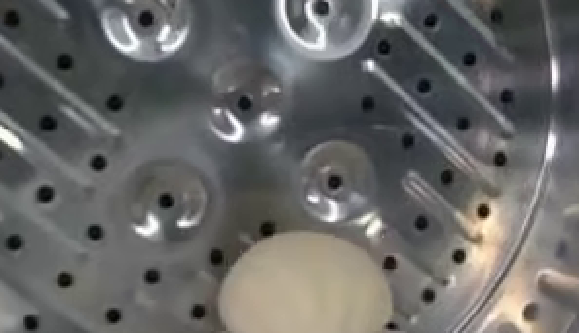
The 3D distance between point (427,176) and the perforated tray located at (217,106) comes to 10 centimetres.
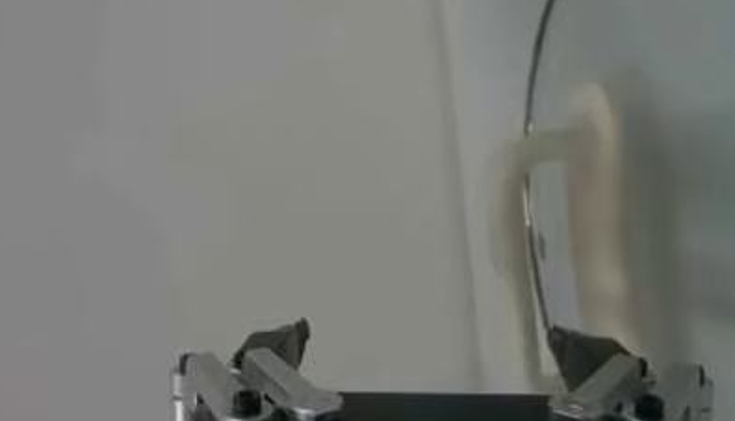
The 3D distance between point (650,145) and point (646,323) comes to 7 centimetres.
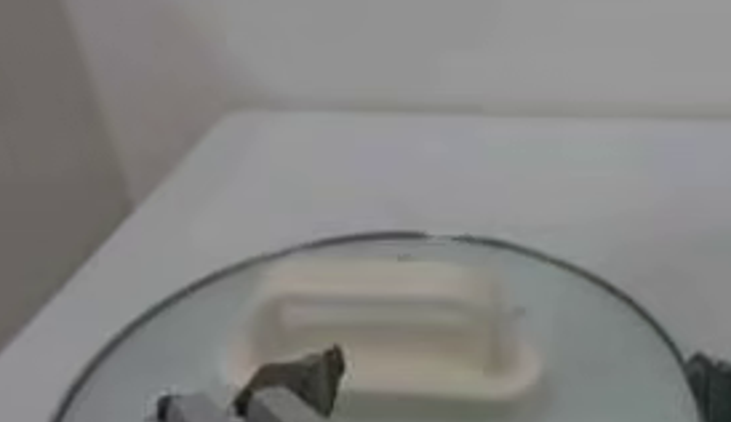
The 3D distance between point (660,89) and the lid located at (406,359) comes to 37 centimetres.
